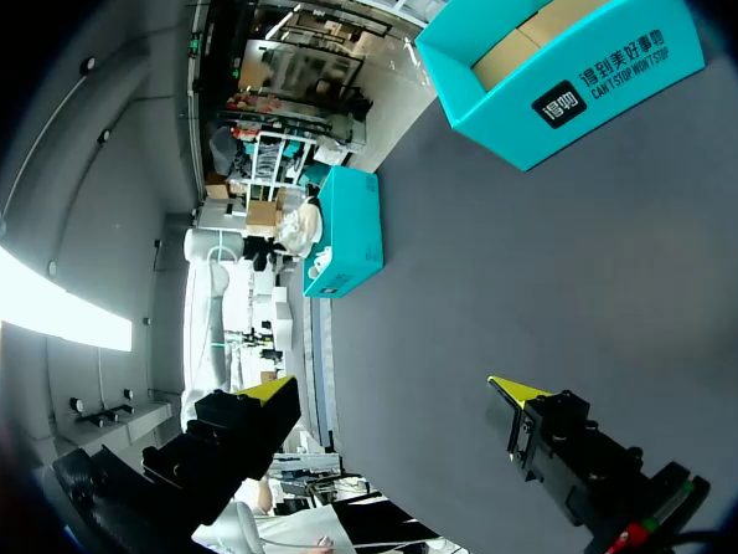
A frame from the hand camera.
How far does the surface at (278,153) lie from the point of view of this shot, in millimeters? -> 3280 mm
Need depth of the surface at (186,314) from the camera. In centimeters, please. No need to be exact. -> 409 cm
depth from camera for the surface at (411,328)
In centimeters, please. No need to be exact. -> 53 cm
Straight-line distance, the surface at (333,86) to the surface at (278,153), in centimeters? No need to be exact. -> 187 cm
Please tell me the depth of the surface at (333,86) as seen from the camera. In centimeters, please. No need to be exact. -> 380 cm
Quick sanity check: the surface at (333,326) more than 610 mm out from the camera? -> yes
